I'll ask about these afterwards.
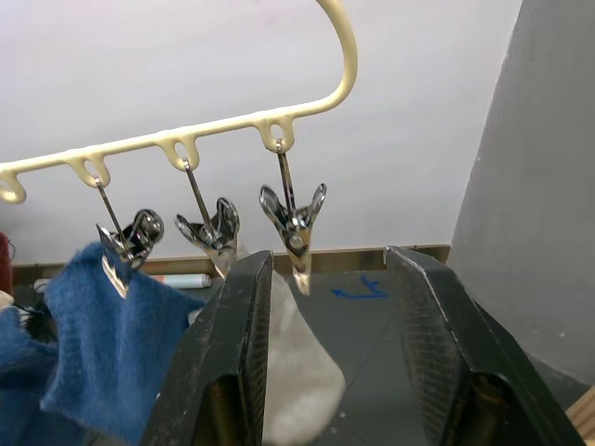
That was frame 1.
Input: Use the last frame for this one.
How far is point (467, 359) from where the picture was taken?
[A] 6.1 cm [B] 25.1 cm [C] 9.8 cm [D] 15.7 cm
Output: A
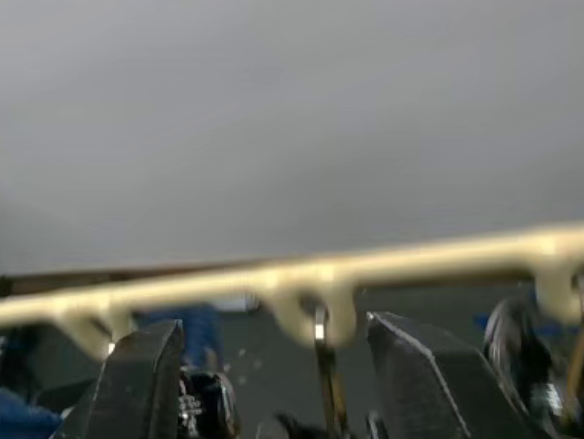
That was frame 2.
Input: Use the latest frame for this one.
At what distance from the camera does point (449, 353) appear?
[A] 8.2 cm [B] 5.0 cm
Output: A
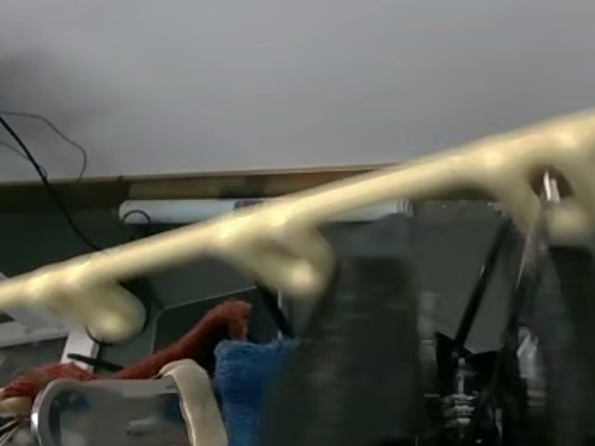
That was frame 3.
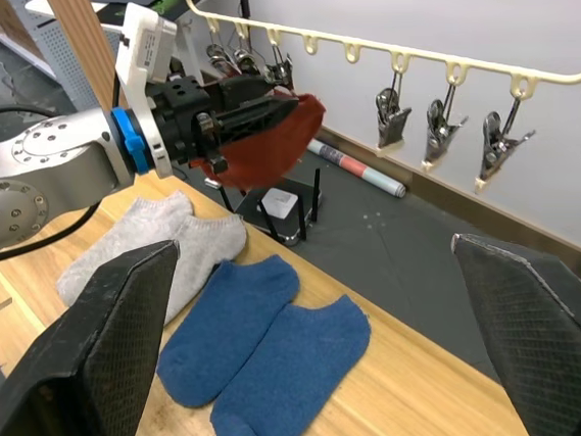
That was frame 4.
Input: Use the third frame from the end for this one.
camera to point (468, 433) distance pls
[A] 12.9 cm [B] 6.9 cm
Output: B
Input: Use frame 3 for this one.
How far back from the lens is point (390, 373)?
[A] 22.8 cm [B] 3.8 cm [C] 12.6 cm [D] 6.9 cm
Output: D
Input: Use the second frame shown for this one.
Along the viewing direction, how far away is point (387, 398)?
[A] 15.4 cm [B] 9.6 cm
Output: B
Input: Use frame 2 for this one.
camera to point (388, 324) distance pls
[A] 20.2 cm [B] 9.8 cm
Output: B
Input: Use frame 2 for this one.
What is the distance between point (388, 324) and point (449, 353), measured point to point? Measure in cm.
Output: 1.7 cm.
